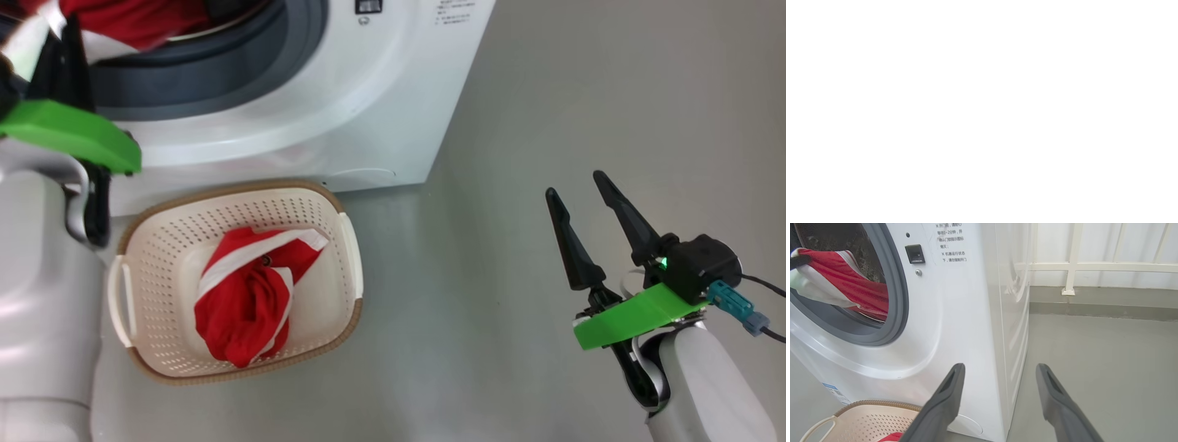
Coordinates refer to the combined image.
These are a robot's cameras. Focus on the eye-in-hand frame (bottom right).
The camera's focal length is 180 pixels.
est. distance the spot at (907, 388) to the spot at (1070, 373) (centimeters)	51
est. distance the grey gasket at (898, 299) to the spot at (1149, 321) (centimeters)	104
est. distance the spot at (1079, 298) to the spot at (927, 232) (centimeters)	91
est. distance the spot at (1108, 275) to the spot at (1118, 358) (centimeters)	56
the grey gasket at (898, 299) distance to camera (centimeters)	27
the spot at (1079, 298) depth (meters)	0.90
